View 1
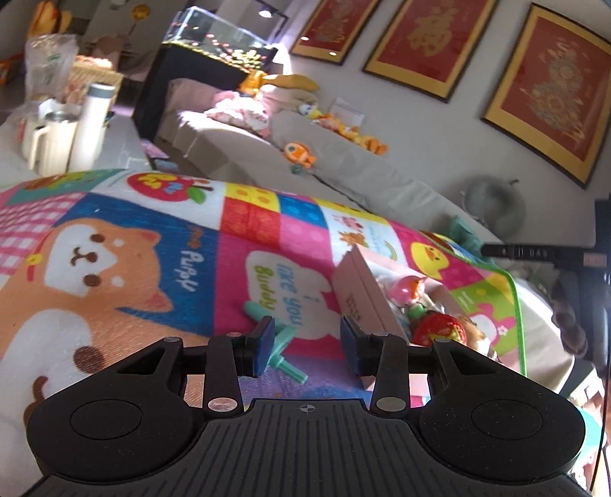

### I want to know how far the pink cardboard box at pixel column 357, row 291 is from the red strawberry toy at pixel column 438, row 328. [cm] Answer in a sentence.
Measured point to point, the pink cardboard box at pixel column 357, row 291 and the red strawberry toy at pixel column 438, row 328 are 10.5 centimetres apart.

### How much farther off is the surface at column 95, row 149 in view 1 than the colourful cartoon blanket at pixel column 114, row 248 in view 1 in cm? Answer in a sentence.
The range offset of the surface at column 95, row 149 in view 1 beyond the colourful cartoon blanket at pixel column 114, row 248 in view 1 is 25.8 centimetres.

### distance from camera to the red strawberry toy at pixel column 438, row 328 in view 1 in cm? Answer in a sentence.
Relative to the camera, the red strawberry toy at pixel column 438, row 328 in view 1 sits at a depth of 26.9 centimetres.

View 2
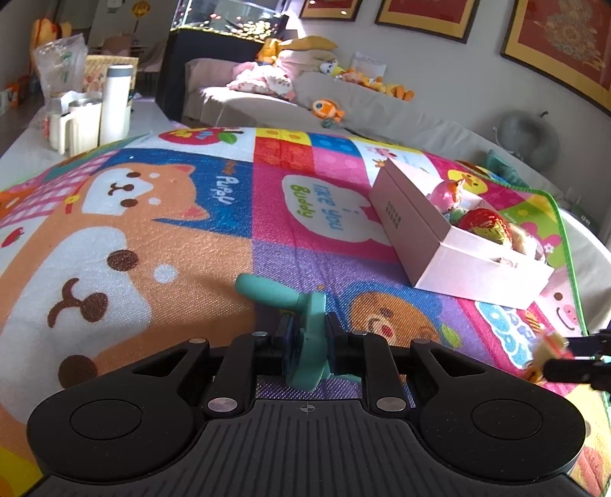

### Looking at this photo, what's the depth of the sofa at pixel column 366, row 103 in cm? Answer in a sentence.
In camera coordinates, the sofa at pixel column 366, row 103 has a depth of 140.2 centimetres.

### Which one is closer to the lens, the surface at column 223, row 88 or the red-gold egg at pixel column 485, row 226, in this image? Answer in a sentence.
Out of the surface at column 223, row 88 and the red-gold egg at pixel column 485, row 226, closest to the camera is the red-gold egg at pixel column 485, row 226.

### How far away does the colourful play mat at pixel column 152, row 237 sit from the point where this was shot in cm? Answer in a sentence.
In this image, the depth of the colourful play mat at pixel column 152, row 237 is roughly 18.9 centimetres.

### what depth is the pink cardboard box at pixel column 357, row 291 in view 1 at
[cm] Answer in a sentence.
The distance between the lens and the pink cardboard box at pixel column 357, row 291 in view 1 is 33.0 centimetres.

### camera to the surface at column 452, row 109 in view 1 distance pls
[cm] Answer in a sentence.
The z-distance from the camera to the surface at column 452, row 109 in view 1 is 129.7 centimetres.

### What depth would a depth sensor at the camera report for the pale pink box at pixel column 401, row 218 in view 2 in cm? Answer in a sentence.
Looking through the camera, the pale pink box at pixel column 401, row 218 in view 2 is about 29.1 centimetres away.

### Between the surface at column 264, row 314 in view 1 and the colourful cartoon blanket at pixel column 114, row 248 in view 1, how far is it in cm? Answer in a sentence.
The colourful cartoon blanket at pixel column 114, row 248 in view 1 and the surface at column 264, row 314 in view 1 sit about 16.3 centimetres from each other.

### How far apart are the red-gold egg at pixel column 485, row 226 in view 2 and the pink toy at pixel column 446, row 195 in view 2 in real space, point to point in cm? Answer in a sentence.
The red-gold egg at pixel column 485, row 226 in view 2 and the pink toy at pixel column 446, row 195 in view 2 sit about 7.2 centimetres from each other.

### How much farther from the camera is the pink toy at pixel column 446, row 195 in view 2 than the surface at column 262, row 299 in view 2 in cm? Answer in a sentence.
The distance from the camera to the pink toy at pixel column 446, row 195 in view 2 minus the distance to the surface at column 262, row 299 in view 2 comes out to 13.8 centimetres.

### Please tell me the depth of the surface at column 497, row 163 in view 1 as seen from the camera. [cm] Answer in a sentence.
Looking through the camera, the surface at column 497, row 163 in view 1 is about 116.3 centimetres away.

